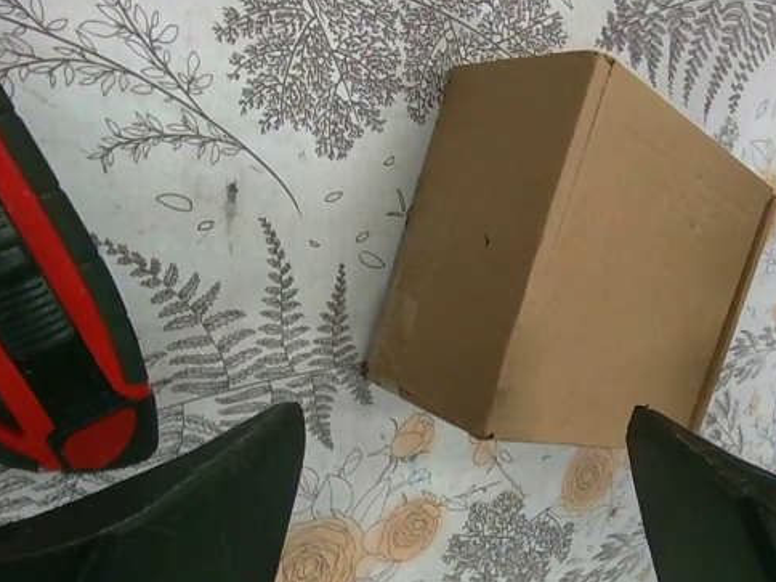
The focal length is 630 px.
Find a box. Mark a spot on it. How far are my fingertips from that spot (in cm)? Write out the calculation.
Where the fingertips would meet: pixel (465, 421), depth ≈ 14.9 cm
Box: pixel (586, 236), depth ≈ 16.7 cm
Ahead = object depth - fingertip depth = 16.7 - 14.9 = 1.8 cm
Right of the fingertips ≈ 3.2 cm
Down from the fingertips ≈ -4.7 cm
Straight-line distance = √(ahead² + right² + down²) = √(1.8² + 3.2² + (-4.7)²) = 6.0 cm
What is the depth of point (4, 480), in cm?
14.9
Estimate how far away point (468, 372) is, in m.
0.17
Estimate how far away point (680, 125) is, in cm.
17.9
